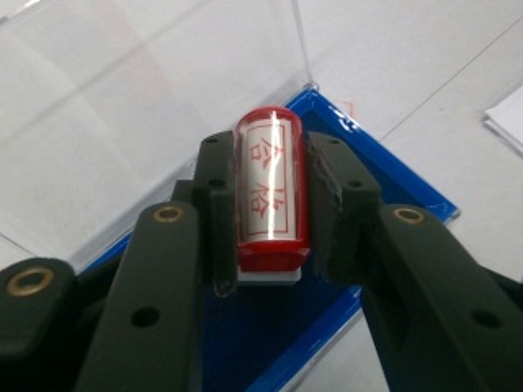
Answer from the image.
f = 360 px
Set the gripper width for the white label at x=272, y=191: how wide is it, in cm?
1.5 centimetres
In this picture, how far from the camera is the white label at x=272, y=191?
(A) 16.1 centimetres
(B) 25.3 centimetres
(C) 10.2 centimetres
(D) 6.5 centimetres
(C)
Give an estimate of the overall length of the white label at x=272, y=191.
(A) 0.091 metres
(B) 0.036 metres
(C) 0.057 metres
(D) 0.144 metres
(B)
